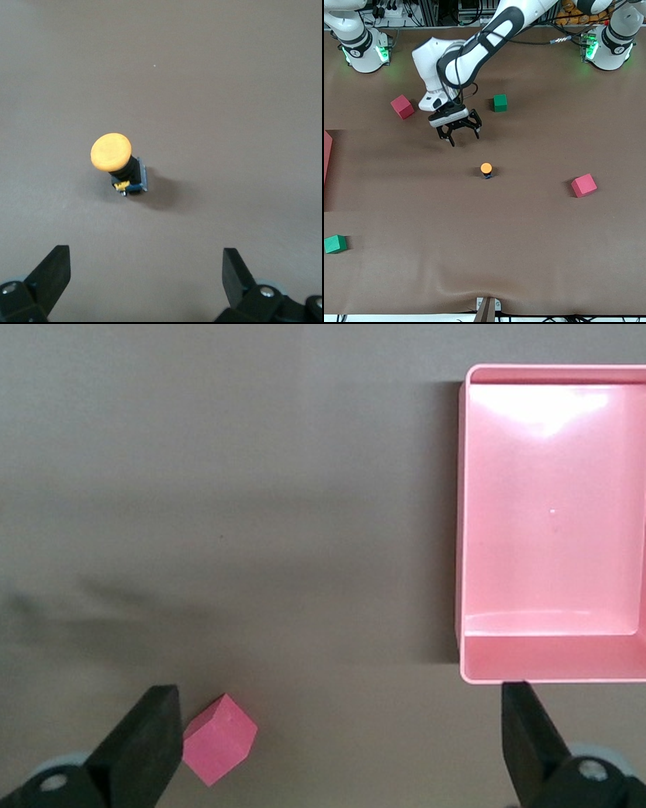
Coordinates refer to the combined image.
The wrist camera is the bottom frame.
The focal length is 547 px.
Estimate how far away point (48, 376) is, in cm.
61.3
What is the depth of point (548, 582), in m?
0.64
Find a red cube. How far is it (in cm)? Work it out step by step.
Position in the image: (220, 738)
Endpoints: (189, 767), (246, 713)
Apparent size = √((246 − 189)² + (767 − 713)²) = 79 px
Real size ≈ 8.3 cm
Distance from the camera = focal length × real size / apparent size = 547 × 8.3 / 79 = 57.5 cm
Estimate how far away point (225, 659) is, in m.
0.66
